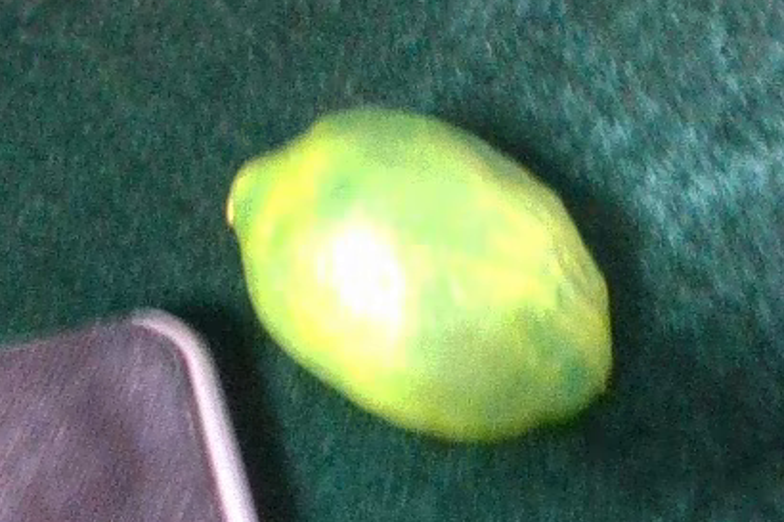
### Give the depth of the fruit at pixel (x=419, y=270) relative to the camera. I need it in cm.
I'd say 22.5 centimetres.

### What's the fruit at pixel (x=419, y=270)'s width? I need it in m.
roughly 0.059 metres

